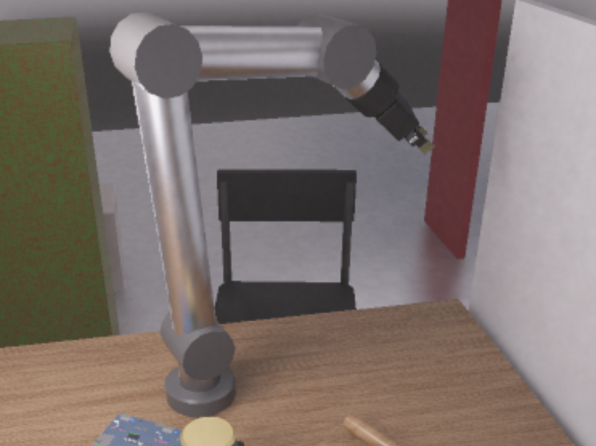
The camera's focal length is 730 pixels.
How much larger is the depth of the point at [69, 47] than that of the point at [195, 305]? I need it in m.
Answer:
0.974
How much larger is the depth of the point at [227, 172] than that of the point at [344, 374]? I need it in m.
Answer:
0.967
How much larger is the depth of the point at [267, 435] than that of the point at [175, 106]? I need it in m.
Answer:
0.164
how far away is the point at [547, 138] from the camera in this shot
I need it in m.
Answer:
1.170
